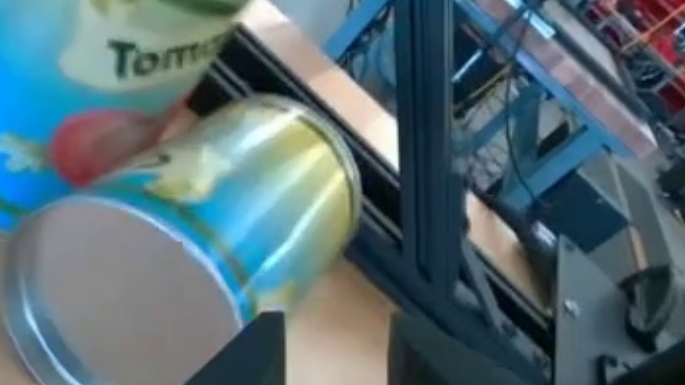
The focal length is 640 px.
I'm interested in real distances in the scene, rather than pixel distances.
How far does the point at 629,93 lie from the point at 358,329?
1.743 m

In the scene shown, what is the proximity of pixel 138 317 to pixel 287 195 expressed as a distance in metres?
0.051

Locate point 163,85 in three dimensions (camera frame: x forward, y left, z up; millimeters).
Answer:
(164, 47, 28)

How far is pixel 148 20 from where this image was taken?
0.146 m

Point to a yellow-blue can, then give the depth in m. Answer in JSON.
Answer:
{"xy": [179, 250], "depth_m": 0.129}

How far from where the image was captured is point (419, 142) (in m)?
0.273

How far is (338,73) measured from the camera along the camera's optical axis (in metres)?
0.473

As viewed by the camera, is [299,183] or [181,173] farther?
[299,183]

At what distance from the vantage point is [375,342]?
0.267 meters

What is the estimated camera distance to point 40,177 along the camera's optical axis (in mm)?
170

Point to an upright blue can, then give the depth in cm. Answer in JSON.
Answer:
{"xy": [73, 42], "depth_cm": 14.6}

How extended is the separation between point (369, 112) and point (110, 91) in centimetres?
31.1

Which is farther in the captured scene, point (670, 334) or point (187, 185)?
point (670, 334)

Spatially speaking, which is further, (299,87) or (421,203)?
(299,87)

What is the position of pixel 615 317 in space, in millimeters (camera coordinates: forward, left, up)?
(421, -174, -81)

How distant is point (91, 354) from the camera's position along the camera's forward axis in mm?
154

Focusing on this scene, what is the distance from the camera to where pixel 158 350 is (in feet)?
0.475

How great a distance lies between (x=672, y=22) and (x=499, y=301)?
4438 millimetres

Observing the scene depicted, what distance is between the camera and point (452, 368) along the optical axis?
0.085 metres
